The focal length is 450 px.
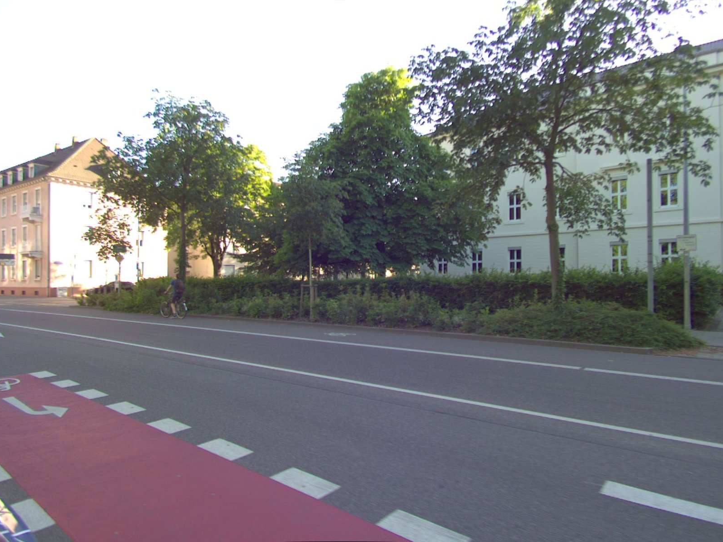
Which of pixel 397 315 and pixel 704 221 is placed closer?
pixel 397 315

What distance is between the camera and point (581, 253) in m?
30.9

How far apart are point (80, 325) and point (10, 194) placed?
43353 mm

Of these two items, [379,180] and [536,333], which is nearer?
[536,333]

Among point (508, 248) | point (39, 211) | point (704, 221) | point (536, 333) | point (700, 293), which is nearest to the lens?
point (536, 333)

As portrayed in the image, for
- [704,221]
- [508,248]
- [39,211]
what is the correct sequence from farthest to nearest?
[39,211] → [508,248] → [704,221]

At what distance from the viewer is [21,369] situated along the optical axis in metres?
7.49

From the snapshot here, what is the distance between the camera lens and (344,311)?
15751mm

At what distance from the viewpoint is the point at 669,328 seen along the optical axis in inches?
418

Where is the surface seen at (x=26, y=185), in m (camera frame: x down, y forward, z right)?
(-8.28, 43.70, -33.53)

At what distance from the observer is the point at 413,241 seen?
978 inches

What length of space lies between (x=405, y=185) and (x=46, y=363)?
2046 cm

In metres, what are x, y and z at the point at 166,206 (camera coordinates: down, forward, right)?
(-3.16, 22.13, -9.72)

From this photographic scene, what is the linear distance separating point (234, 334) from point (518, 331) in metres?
7.81

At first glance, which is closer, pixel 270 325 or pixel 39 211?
pixel 270 325

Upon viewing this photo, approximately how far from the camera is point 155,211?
1961 cm

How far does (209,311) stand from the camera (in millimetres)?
20710

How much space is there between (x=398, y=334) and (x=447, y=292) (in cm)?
639

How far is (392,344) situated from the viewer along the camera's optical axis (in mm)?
10889

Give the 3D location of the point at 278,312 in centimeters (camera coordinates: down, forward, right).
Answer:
(158, 1747, -326)

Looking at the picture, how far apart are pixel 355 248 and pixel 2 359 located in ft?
57.1

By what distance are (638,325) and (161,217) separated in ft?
70.6

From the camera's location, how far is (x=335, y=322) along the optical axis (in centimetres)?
1544
